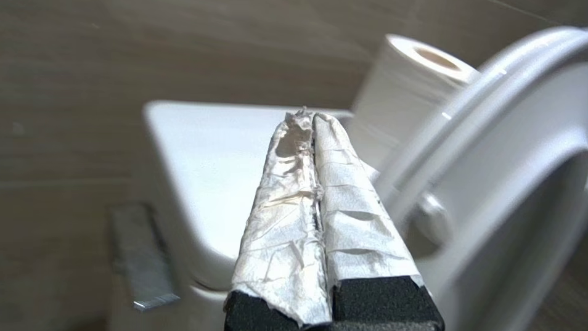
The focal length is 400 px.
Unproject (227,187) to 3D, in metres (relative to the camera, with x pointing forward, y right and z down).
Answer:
(0.273, -0.046, 0.015)

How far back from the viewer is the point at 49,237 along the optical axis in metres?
0.496

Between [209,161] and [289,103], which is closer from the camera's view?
[209,161]

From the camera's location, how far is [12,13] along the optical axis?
1.067 ft

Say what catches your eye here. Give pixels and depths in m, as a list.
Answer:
- toilet roll (411, 75): 0.332 m
- tank (201, 167): 0.280 m

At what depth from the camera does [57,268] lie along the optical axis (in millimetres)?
537

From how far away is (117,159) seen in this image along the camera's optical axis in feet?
1.562

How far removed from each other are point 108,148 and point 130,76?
9.7cm

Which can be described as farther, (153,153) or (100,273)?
(100,273)

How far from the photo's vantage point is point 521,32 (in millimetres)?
746

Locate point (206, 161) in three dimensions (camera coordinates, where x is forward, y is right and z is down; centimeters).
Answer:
(28.7, -6.3, -0.3)

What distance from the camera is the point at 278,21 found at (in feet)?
1.542

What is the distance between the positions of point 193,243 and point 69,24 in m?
0.262

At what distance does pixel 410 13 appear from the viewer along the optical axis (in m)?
0.569

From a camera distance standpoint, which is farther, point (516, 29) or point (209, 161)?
point (516, 29)

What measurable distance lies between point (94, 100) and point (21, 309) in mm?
350

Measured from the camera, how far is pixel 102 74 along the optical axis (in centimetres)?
40.2

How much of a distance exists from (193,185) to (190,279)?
5.9 centimetres
